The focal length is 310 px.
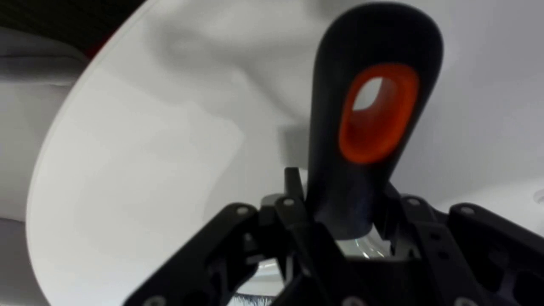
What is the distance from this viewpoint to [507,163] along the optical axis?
0.21m

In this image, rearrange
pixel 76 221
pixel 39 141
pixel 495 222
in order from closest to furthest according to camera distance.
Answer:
pixel 495 222
pixel 76 221
pixel 39 141

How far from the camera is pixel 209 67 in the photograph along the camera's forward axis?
17.7 cm

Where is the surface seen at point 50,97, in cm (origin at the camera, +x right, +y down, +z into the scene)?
(-37.3, -9.5, 52.2)

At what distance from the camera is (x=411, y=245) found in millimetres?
99

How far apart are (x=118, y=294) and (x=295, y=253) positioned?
0.33 meters

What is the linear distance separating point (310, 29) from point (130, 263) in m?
0.28

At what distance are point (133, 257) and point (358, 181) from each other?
255 millimetres

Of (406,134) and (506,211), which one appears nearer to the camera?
(406,134)

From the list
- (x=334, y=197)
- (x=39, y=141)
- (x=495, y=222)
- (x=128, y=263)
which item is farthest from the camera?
(x=39, y=141)

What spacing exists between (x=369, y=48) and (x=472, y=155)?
150 millimetres

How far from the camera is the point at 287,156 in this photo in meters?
0.21

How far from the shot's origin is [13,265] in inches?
27.77

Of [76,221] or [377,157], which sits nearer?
[377,157]

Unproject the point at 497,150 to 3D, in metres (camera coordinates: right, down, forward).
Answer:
(0.143, -0.002, 0.200)

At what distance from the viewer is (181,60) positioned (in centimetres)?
17.5

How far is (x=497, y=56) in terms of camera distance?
16.4 cm

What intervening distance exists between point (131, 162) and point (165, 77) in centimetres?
7.7

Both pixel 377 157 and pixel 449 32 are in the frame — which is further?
pixel 449 32

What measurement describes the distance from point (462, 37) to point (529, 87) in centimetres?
5.3

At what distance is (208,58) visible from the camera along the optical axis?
174 millimetres

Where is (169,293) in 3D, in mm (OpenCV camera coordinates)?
(-27, 36, 81)

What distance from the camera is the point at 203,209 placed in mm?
252
